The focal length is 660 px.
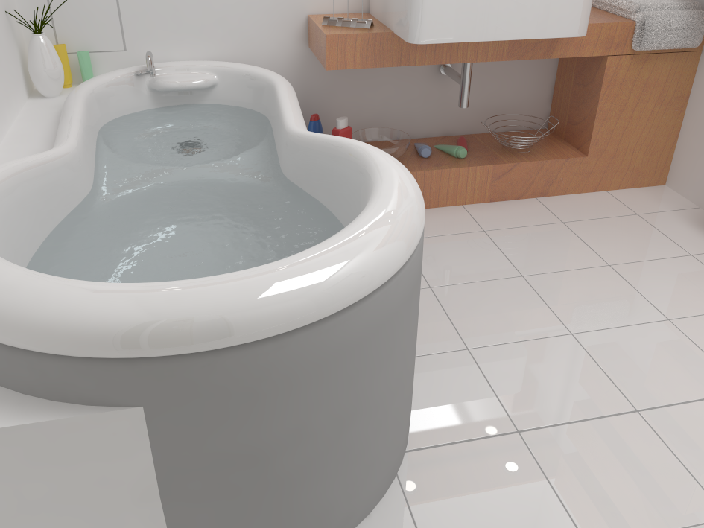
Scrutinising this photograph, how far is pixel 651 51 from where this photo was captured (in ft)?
8.44

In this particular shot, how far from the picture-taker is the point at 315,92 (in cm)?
272

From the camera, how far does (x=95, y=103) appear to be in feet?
7.25

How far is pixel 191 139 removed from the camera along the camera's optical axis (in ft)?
7.04

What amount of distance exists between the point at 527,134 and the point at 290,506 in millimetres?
2223

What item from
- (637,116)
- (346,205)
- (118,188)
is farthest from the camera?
(637,116)

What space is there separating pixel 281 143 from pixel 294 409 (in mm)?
1028

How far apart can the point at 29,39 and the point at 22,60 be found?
0.38ft

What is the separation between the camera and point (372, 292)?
3.74 ft

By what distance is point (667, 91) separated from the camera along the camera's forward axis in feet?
8.80

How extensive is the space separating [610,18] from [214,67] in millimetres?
1528

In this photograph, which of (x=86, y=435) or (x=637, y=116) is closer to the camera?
(x=86, y=435)

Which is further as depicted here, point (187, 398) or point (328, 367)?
point (328, 367)

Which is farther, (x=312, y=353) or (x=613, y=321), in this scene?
(x=613, y=321)

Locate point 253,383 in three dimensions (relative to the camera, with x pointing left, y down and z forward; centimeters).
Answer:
(16, 19, 104)

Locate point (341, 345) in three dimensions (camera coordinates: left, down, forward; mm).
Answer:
(18, 138, 1115)

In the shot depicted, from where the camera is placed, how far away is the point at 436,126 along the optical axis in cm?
292

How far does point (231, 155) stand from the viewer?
2.05 metres

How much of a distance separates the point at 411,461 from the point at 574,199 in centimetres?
164

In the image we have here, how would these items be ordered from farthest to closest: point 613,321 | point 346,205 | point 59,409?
point 613,321 → point 346,205 → point 59,409

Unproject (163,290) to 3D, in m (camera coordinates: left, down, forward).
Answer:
(0.28, 0.04, 1.00)

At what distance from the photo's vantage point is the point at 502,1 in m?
2.14

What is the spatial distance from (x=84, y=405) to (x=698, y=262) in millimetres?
2133
